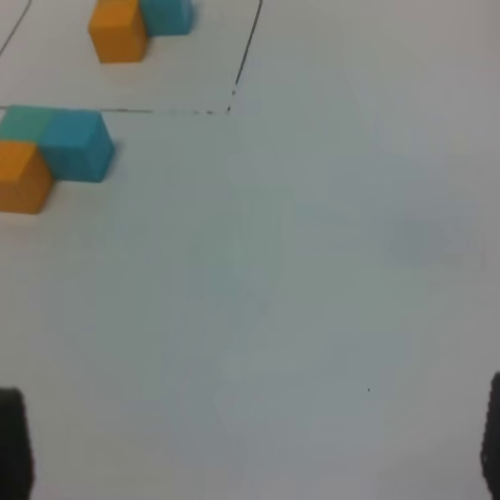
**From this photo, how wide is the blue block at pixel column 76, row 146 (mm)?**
Roughly 56 millimetres.

